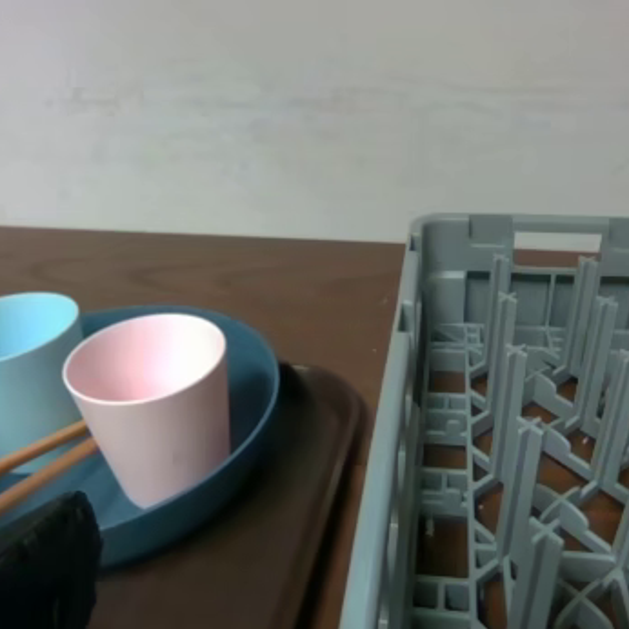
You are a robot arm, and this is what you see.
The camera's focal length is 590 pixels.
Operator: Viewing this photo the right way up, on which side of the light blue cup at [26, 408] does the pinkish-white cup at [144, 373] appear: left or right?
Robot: right
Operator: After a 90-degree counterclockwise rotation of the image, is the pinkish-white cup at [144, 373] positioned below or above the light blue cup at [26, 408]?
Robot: above
